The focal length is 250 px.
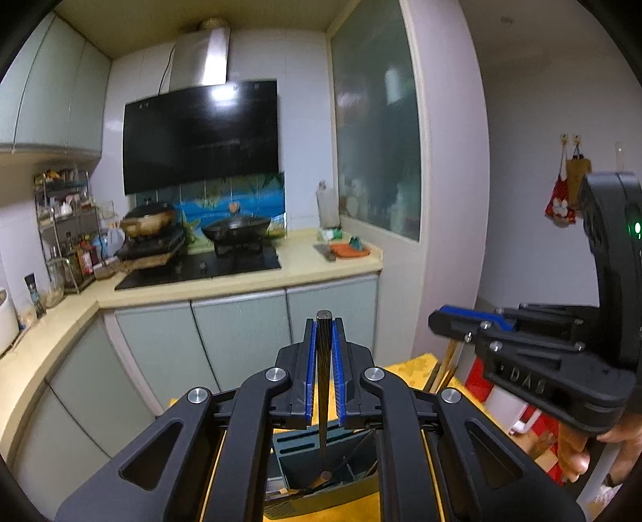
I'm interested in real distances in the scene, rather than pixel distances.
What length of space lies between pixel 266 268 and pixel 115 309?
0.659m

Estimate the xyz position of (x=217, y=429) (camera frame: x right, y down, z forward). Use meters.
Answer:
(-0.033, 0.053, 0.062)

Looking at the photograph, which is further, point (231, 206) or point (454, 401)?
point (231, 206)

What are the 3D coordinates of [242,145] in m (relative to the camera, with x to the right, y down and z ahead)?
(-0.381, -0.588, 1.066)

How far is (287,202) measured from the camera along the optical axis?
134.9 centimetres

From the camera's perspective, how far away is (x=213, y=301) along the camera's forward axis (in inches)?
32.64

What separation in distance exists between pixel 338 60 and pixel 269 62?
397 millimetres

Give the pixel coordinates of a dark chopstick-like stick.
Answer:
(323, 381)

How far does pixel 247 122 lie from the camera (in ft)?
3.379

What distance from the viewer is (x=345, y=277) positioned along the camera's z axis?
955 millimetres

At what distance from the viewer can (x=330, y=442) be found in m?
0.224

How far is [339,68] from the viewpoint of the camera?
3.392ft

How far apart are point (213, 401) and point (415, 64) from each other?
85.0 centimetres

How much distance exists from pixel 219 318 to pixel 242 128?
88.6 cm

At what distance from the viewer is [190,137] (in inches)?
38.00

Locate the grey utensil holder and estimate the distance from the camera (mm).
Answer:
(297, 449), 220 mm

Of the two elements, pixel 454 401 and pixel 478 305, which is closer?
pixel 454 401

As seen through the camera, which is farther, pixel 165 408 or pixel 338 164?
pixel 338 164

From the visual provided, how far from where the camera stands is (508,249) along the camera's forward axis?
5.141ft
